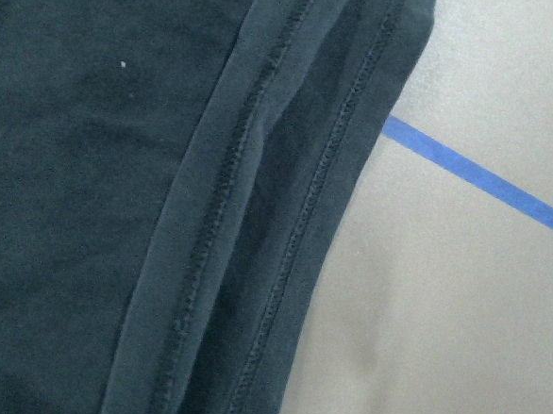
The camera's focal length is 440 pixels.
Q1. Is the spot at pixel (493, 207) or is the spot at pixel (267, 223) the farther one from the camera?
A1. spot at pixel (493, 207)

Q2. Estimate the distance between the camera and the spot at pixel (391, 20). Answer in centimetres. Number only.
A2. 18.5

Q3. What's the distance to the spot at pixel (83, 187) from the camera position in centimetres? Number only.
A3. 15.7

Q4. Estimate the distance that separates the spot at pixel (237, 401) and the spot at pixel (493, 207). Answer in centimetres. Number only.
A4. 14.6

Q5. Estimate the camera's range to the spot at pixel (237, 401). Answer in centimetres. Number only.
A5. 16.3

